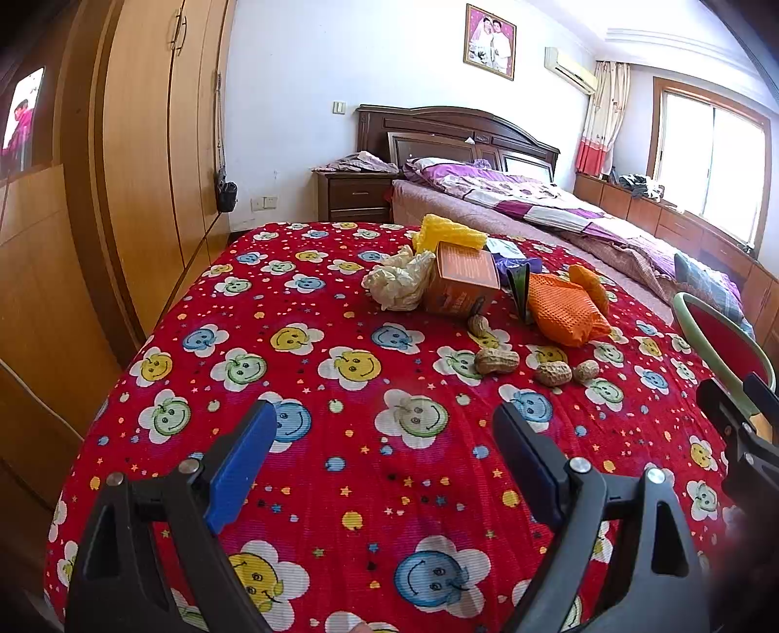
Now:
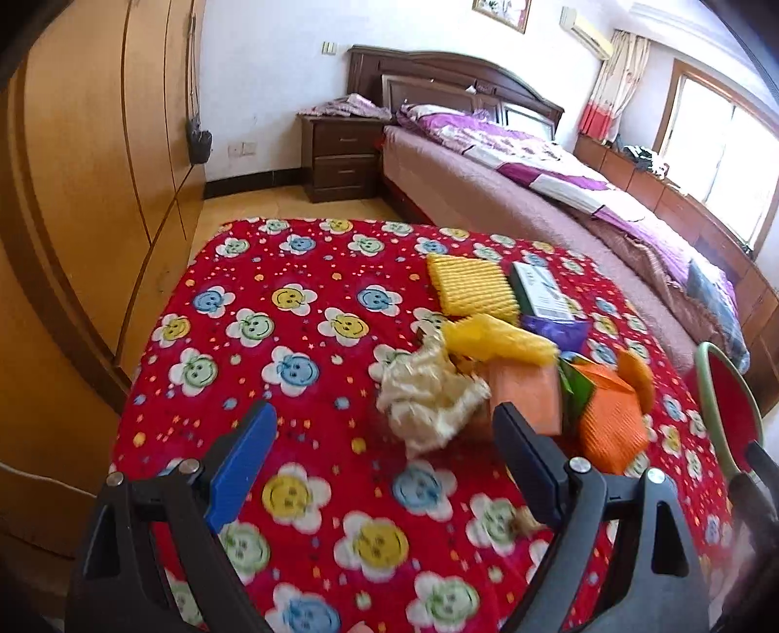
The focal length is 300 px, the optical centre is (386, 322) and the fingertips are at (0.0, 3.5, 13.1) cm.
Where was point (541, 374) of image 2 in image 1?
[479, 254]
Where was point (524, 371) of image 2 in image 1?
[464, 251]
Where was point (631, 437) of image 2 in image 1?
[581, 309]
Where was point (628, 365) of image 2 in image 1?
[576, 274]
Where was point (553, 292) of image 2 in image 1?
[512, 250]
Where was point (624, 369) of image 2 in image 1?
[574, 277]
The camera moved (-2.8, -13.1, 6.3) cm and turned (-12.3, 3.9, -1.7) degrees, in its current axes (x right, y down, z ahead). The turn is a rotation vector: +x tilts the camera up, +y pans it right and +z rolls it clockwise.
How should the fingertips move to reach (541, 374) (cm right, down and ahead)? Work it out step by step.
Same point in image 1: (479, 254)
Lens distortion: noticeable, but triangulation still works here
Without the rotation = (479, 254) rotated by (12.3, -3.9, 1.7) degrees = (466, 187)
Shift in y = 187 - 374 = -187 px
Pixels from centre = 187 - 322 = -135 px
Depth = (focal length * move down - pixels from centre * move ahead) / shift = (300 * (-13.1) - (-135) * 6.3) / (-187) = (-3930 - (-850.5)) / (-187) = -3079.5 / (-187) = 16.5 cm
Right of the camera: about 9.5 cm
Down from the camera: about 3.2 cm
From the fingertips = (right, down, depth) - fingertips = (9.5, 3.2, 16.5) - (0.0, 3.5, 13.1) = (9.5, -0.3, 3.4) cm
Between the fingers? no
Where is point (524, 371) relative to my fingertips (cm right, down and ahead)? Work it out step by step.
Same point in image 1: (464, 251)
Lens distortion: small
Without the rotation = (464, 251) rotated by (12.3, -3.9, 1.7) degrees = (451, 182)
Shift in y = 182 - 371 = -189 px
Pixels from centre = 182 - 322 = -140 px
Depth = (focal length * move down - pixels from centre * move ahead) / shift = (300 * (-13.1) - (-140) * 6.3) / (-189) = (-3930 - (-882)) / (-189) = -3048 / (-189) = 16.1 cm
Right of the camera: about 8.1 cm
Down from the camera: about 2.9 cm
From the fingertips = (right, down, depth) - fingertips = (8.1, 2.9, 16.1) - (0.0, 3.5, 13.1) = (8.1, -0.6, 3.0) cm
Between the fingers? no
